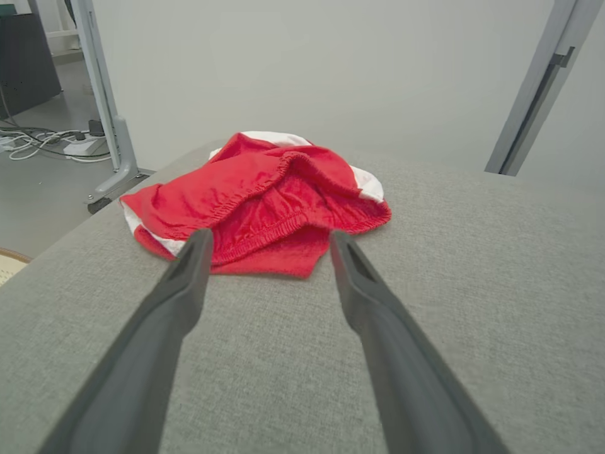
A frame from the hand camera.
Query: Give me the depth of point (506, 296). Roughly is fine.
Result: Approx. 23 cm
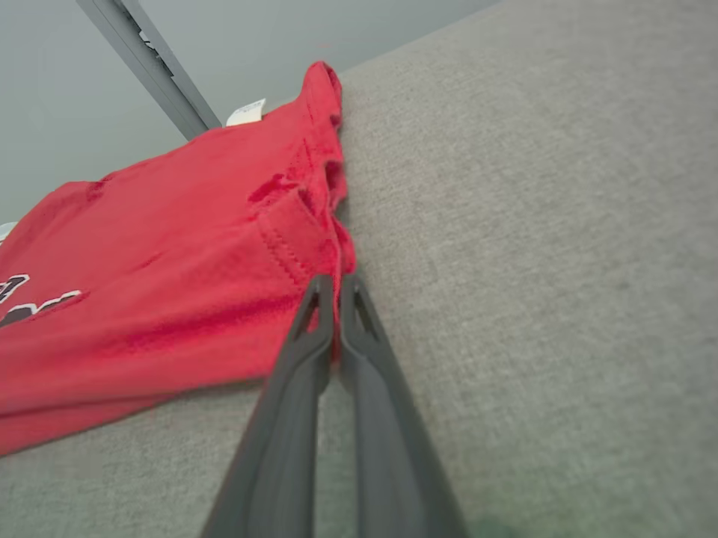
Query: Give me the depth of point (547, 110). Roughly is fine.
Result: Approx. 15 cm
